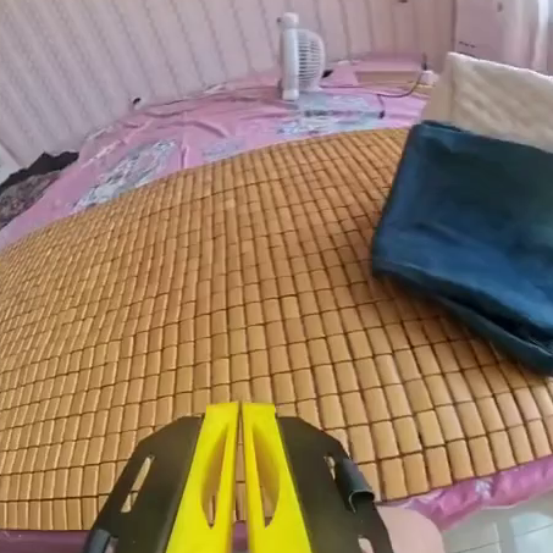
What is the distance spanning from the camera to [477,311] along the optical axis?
0.32 m

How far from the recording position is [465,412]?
10.97 inches

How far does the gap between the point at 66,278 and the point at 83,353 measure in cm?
23.3

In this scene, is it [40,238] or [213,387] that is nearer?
[213,387]

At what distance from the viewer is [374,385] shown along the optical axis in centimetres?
31.5

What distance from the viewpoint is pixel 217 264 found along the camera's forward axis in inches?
19.66

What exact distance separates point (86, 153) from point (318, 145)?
100.0cm

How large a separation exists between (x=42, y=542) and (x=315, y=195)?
2.137ft

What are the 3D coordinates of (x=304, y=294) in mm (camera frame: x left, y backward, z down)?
(-34, -419, 21)

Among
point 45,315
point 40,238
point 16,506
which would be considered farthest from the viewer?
point 40,238

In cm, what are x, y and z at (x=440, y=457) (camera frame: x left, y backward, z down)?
(-15.0, -25.2, 14.4)

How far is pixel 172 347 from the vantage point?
39.5 centimetres

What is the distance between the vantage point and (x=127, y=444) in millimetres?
303

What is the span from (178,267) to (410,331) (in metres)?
0.34

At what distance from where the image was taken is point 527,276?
318 millimetres

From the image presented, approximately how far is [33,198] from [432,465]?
52.25 inches

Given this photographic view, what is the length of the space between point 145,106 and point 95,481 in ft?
5.68

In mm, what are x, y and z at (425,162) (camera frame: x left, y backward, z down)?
(-175, -396, -144)

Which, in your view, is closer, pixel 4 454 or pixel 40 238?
pixel 4 454

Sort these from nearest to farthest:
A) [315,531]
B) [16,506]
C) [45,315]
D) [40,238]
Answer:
[315,531] < [16,506] < [45,315] < [40,238]

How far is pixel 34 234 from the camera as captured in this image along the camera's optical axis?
0.80 metres

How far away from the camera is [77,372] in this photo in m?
0.40
